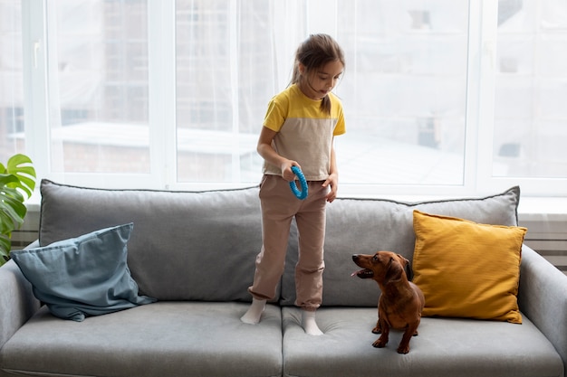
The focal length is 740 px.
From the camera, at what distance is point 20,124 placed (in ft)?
11.4

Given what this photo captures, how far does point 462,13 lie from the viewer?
3367 millimetres

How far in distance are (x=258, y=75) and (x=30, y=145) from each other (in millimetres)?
1118

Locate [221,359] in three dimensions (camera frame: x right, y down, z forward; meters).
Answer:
(-0.19, 0.53, 2.28)

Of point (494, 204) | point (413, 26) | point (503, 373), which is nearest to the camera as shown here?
point (503, 373)

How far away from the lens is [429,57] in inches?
134

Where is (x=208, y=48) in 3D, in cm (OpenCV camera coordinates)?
(-34, -63, 333)

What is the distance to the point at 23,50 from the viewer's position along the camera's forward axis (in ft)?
11.1

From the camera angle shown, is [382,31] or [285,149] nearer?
[285,149]

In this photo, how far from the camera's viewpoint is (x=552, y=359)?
2285 mm

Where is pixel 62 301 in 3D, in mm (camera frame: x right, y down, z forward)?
(-762, 391, 2547)

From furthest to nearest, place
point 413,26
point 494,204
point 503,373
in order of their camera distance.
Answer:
point 413,26
point 494,204
point 503,373

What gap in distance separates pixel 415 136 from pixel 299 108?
3.82 ft

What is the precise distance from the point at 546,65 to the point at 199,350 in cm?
211

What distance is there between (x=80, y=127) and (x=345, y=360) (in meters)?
1.81

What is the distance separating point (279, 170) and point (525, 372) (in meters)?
1.02

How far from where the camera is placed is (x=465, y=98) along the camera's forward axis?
344 centimetres

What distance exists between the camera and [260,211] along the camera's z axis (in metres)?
2.83

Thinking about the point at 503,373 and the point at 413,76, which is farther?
the point at 413,76

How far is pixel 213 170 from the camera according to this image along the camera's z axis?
135 inches

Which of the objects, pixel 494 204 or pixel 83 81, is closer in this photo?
pixel 494 204

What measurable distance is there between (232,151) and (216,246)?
67cm

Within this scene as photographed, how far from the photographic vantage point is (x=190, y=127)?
11.3 ft
